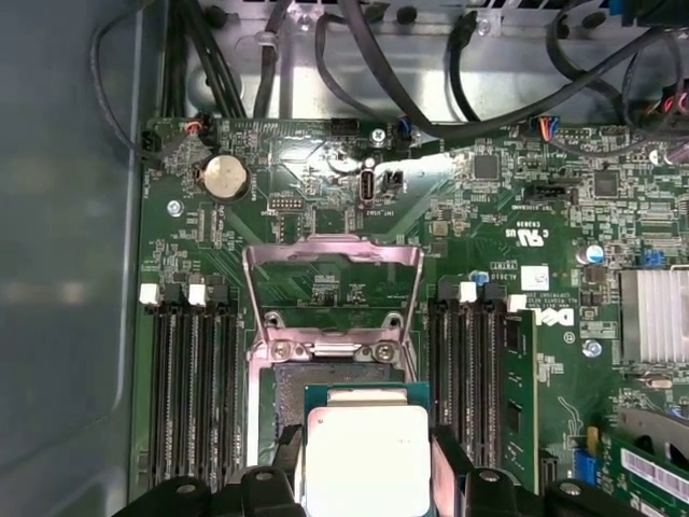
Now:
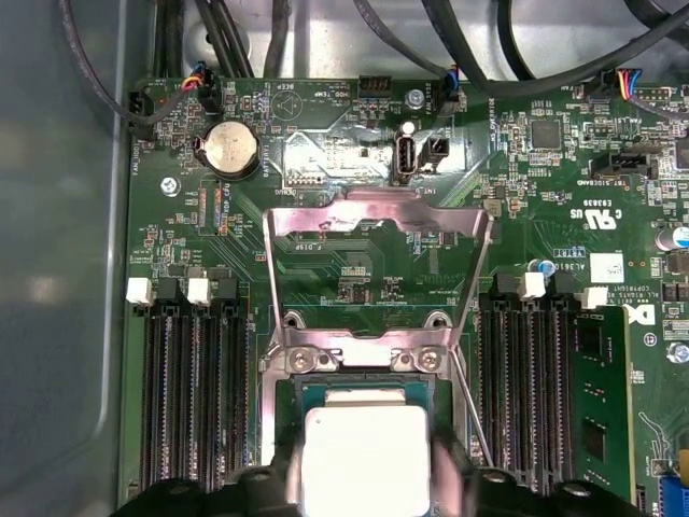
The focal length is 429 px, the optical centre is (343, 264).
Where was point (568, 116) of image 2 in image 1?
[506, 152]
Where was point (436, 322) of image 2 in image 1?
[393, 321]
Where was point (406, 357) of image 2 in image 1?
[366, 350]
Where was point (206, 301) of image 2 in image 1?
[203, 303]
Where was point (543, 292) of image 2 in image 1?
[475, 298]
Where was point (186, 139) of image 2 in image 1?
[188, 168]
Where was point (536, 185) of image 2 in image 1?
[477, 209]
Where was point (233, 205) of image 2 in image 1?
[226, 223]
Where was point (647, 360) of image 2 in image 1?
[566, 354]
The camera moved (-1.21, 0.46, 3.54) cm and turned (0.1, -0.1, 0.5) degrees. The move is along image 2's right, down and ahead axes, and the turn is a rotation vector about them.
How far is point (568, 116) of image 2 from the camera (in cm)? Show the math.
Match in image 1: (506, 152)
Lens distortion: small
Corrected for the turn = (506, 152) rotated by (-0.1, 0.1, -0.5) degrees = (506, 151)
Shift in x = 506 - 568 = -62 px
Pixels from centre = 506 - 343 = 163 px
Depth = (focal length × move right - pixels from centre × move ahead) / shift = (429 × (-1.21) - 163 × 3.54) / (-62) = (-519.09 - 577.02) / (-62) = -1096.11 / (-62) = 17.7 cm
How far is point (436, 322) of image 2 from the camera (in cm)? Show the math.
Match in image 1: (393, 321)
Lens distortion: small
Corrected for the turn = (393, 321) rotated by (-0.1, 0.1, -0.5) degrees = (394, 321)
Shift in x = 394 - 436 = -42 px
Pixels from centre = 394 - 343 = 51 px
Depth = (focal length × move right - pixels from centre × move ahead) / shift = (429 × (-1.21) - 51 × 3.54) / (-42) = (-519.09 - 180.54) / (-42) = -699.63 / (-42) = 16.7 cm
